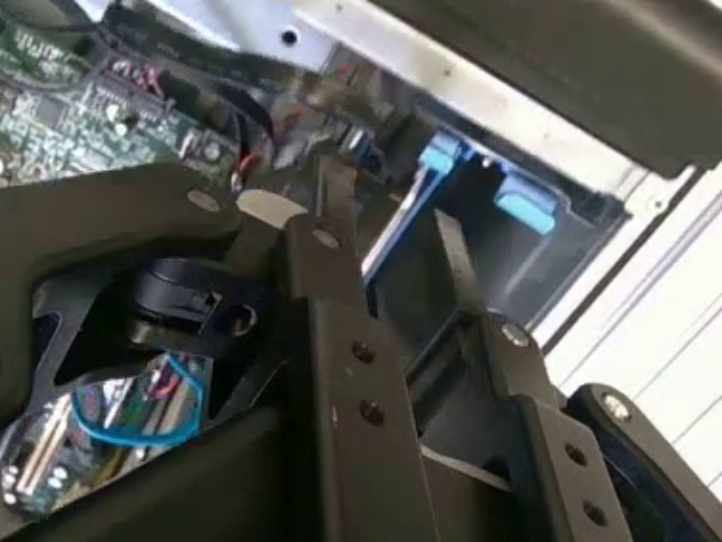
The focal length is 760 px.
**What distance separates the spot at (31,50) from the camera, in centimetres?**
approximately 33 centimetres

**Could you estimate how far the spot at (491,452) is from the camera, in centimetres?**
approximately 10 centimetres

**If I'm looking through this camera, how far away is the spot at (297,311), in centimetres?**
approximately 10 centimetres

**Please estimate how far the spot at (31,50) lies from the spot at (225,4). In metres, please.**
approximately 0.14 metres

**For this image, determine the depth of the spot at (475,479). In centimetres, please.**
approximately 9 centimetres

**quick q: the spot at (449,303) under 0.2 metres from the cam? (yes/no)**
yes

